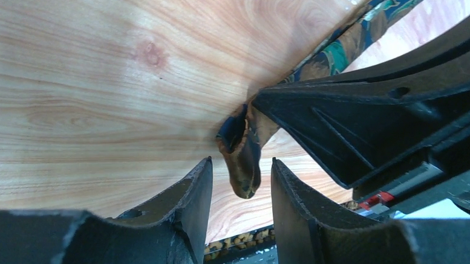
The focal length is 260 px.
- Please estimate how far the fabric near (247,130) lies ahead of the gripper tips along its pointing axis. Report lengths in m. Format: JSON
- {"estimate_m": 0.020}
